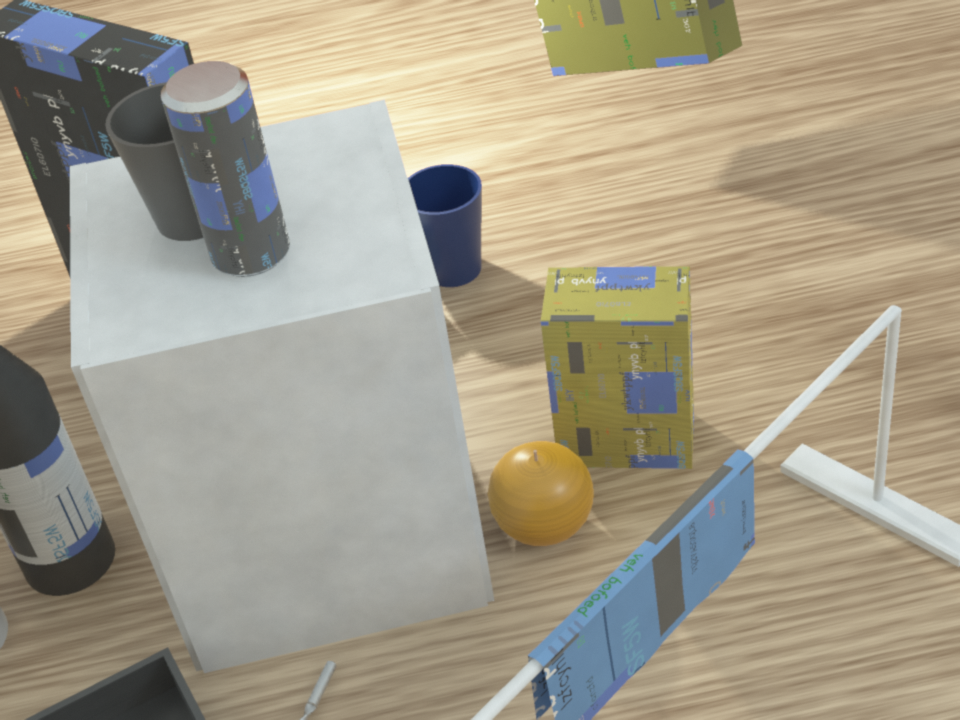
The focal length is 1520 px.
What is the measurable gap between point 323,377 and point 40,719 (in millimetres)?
345

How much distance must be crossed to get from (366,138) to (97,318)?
23.8 cm

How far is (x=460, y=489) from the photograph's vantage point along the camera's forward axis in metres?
1.074

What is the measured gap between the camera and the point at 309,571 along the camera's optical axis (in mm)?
1099

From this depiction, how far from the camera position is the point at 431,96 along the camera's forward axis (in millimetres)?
1693

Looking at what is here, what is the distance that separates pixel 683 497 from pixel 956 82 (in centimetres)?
64.4

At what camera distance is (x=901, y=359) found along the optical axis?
1308 millimetres

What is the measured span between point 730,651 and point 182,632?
403mm

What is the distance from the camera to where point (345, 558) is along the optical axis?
1098 mm

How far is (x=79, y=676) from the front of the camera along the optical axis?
1163mm

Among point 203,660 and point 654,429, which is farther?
point 654,429

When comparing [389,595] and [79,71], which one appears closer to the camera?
[389,595]

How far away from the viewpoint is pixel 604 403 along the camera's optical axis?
3.950 ft

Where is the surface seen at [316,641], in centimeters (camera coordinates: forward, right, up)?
(115.3, -12.4, -21.4)

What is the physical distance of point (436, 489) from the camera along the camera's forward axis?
106.9 cm

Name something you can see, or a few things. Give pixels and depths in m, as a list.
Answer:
- can (226,167): 0.919 m

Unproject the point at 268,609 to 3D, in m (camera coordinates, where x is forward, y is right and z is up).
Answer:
(1.118, -0.156, -0.184)

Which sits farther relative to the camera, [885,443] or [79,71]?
[79,71]
